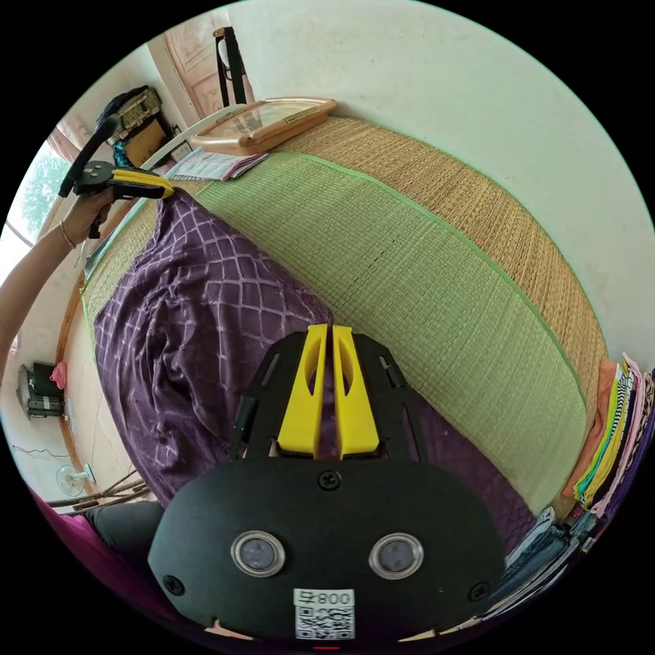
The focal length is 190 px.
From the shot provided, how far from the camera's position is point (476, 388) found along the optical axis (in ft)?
0.66

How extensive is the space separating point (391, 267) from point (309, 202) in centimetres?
16.9

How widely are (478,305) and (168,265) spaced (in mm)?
472

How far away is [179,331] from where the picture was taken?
0.720ft

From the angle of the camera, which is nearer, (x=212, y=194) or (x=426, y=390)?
(x=426, y=390)

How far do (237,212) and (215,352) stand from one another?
24.3 centimetres

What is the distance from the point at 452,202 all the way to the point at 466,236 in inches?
2.91

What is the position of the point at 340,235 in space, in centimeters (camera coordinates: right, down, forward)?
(1.3, -13.7, 24.9)

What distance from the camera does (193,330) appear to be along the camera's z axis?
0.21m

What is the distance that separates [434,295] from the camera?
225 mm

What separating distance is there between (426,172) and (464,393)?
0.39 m

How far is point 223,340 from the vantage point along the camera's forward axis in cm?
21.1

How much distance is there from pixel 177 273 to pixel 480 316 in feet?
1.47

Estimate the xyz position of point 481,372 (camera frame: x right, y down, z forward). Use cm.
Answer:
(19.7, 5.0, 20.4)

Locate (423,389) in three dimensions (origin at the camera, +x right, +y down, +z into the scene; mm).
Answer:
(110, 66, 207)

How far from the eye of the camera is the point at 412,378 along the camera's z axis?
21.1cm

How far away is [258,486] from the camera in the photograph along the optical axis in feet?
0.14

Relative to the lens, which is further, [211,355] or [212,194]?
[212,194]

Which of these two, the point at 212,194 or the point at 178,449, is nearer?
the point at 178,449

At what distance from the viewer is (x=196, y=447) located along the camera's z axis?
19.2 centimetres

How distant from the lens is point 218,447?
194 millimetres
